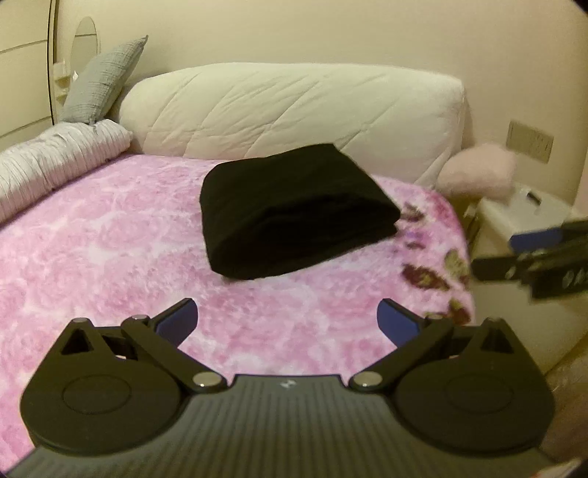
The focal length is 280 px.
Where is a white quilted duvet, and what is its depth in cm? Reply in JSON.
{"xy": [294, 110], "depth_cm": 58.6}
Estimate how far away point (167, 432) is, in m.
0.04
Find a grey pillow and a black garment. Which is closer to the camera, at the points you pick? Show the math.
Grey pillow: at (107, 77), depth ~ 73.3 cm
Black garment: at (294, 213), depth ~ 31.8 cm
Comparison: 31.8 < 73.3
Closer to the camera: black garment
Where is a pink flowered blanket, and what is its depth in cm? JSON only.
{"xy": [110, 235], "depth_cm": 40.4}
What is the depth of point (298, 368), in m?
0.23
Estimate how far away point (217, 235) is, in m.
0.32
